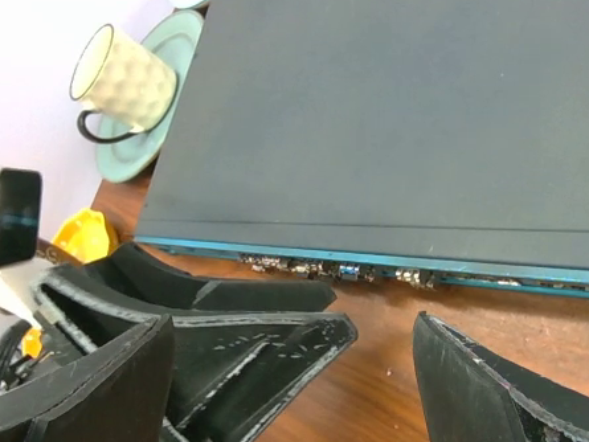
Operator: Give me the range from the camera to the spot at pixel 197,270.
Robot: 46.3 cm.
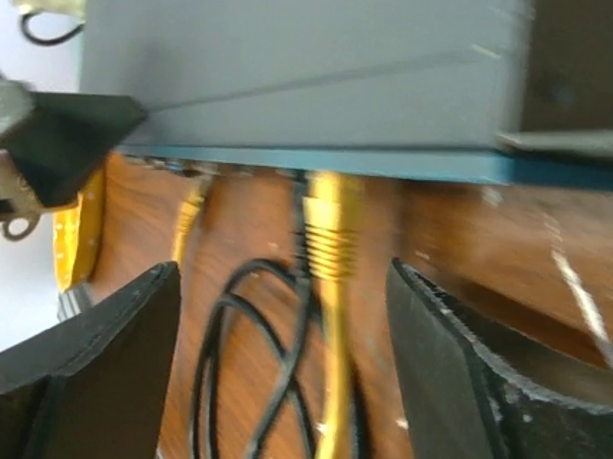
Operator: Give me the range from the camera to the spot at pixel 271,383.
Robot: 23.6 cm.
